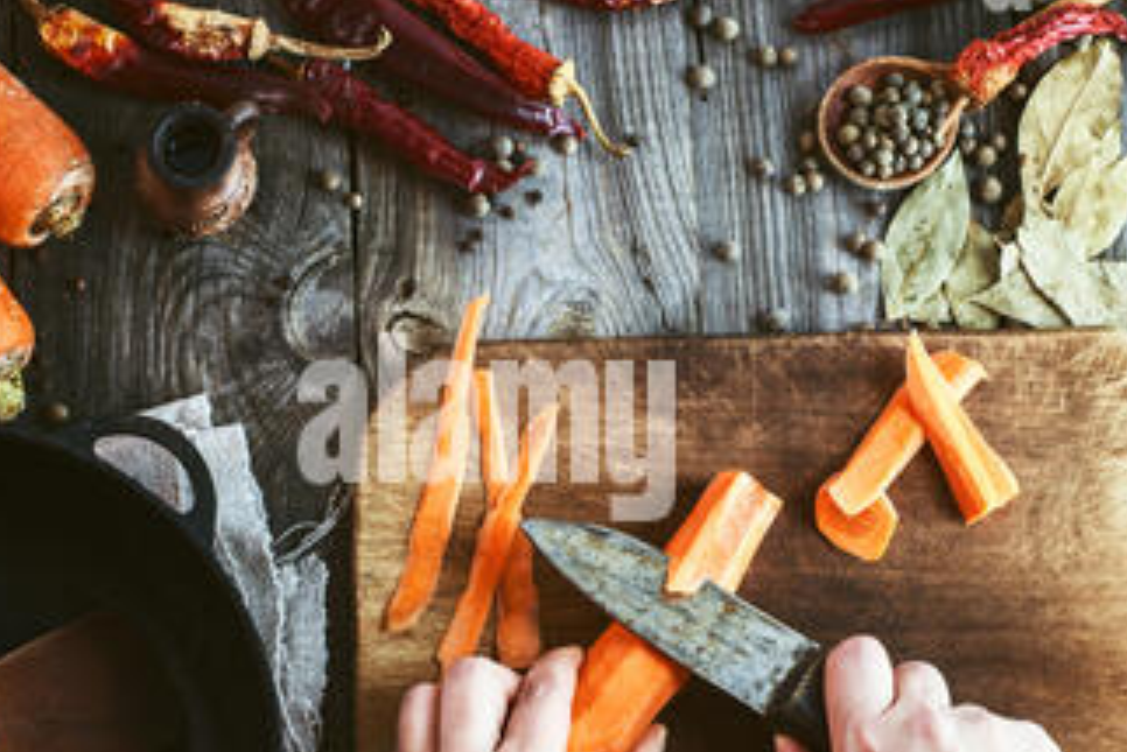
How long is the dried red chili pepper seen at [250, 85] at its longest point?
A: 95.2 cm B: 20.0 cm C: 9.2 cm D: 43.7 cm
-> B
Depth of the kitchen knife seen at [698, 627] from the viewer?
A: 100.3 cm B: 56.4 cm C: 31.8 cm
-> B
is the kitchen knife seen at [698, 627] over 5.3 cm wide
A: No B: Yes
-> A
